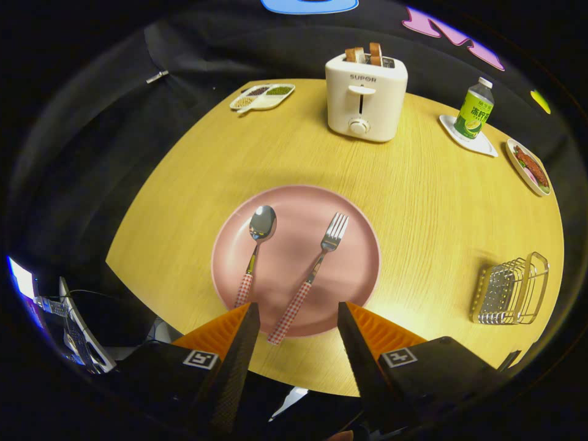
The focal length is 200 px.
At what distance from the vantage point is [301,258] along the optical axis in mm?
252

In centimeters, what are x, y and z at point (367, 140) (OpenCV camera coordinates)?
(13.6, -17.5, 33.5)

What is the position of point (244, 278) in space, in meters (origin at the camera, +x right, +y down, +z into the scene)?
(-0.059, 0.078, 0.222)

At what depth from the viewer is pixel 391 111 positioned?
246mm

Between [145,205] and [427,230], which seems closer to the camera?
[427,230]

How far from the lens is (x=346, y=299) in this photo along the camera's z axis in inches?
8.38

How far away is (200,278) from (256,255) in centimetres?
10.3

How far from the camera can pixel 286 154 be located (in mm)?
349

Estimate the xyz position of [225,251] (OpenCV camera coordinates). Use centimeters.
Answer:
(-9.5, 4.8, 26.3)

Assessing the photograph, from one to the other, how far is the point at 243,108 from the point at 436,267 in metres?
0.57

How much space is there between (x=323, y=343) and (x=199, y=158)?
18.06 inches

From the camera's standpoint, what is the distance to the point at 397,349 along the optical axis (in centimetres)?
6.8

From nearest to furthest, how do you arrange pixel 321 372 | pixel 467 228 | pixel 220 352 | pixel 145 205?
pixel 220 352, pixel 321 372, pixel 467 228, pixel 145 205

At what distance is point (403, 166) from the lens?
0.29 metres

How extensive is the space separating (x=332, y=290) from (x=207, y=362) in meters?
0.19

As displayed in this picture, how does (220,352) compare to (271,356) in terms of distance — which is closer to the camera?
(220,352)

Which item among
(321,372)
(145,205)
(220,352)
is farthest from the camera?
(145,205)

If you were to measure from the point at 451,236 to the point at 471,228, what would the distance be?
0.05 m

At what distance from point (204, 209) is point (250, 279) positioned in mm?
177

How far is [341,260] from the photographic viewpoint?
240 mm

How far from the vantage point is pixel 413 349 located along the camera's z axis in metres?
0.06

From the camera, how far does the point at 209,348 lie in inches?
2.93
